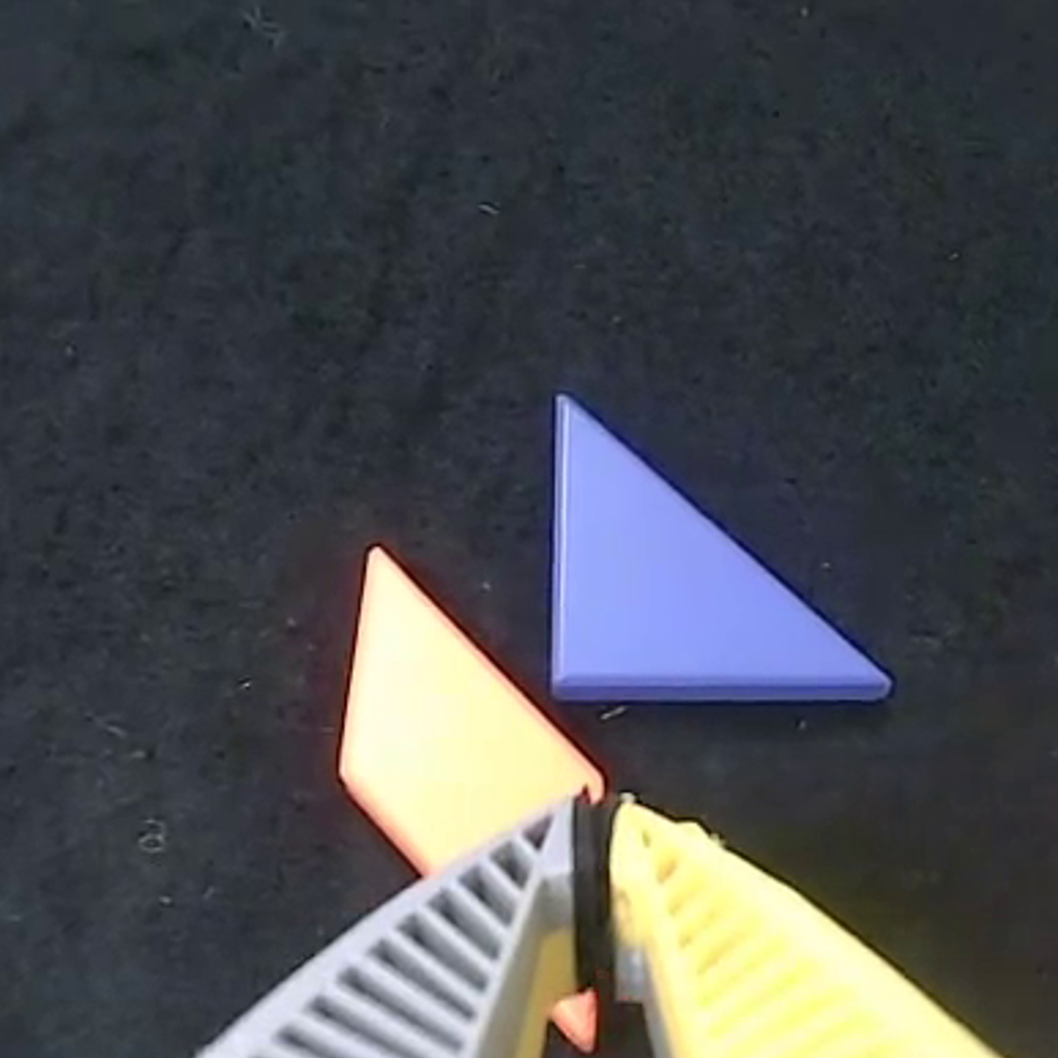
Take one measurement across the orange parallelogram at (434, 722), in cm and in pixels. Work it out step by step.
Actual span: about 2.7 cm
Edges: (357, 798), (494, 665)
Span in the image = sqrt((494 - 357)^2 + (798 - 665)^2) = 191 px
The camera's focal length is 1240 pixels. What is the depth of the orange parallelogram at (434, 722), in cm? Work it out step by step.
Depth = focal length * actual span / span in the image = 1240 * 2.7 / 191 = 17.5 cm
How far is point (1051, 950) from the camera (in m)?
0.174
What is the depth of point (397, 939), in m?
0.103
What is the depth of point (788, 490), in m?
0.200
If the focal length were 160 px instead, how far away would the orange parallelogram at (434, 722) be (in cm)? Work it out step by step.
Depth = focal length * actual span / span in the image = 160 * 2.7 / 191 = 2.3 cm
